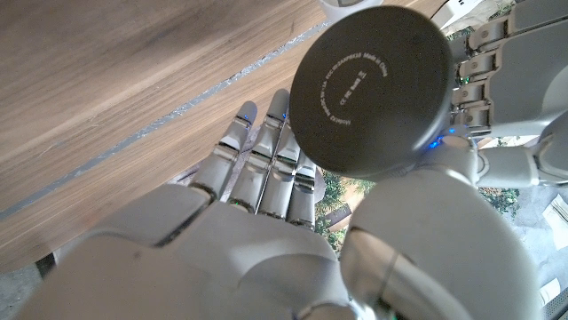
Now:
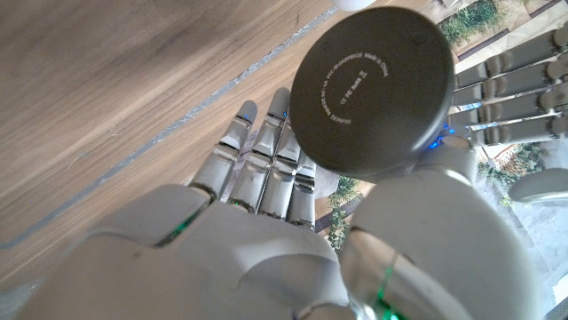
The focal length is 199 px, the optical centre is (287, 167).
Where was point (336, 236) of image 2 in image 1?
hidden
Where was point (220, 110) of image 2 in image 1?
[210, 110]
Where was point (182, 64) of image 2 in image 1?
[172, 59]
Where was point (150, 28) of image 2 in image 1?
[140, 19]
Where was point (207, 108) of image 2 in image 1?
[196, 106]
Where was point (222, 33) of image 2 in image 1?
[215, 33]
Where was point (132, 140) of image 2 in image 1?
[114, 133]
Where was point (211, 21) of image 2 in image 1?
[205, 20]
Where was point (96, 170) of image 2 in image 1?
[72, 161]
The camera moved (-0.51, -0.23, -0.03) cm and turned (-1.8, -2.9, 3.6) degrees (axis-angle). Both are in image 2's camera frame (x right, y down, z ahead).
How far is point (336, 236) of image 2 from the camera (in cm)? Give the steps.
Match in image 1: hidden, so can't triangulate
Depth by eye ~ 53.6 cm
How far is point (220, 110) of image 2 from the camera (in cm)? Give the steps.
Match in image 1: (210, 110)
Lens distortion: small
Without the rotation = (210, 110) rotated by (1.8, 2.9, -3.6) degrees = (217, 109)
Parallax in x = 217 - 220 = -3 px, too small to triangulate
Depth by eye ~ 36.2 cm
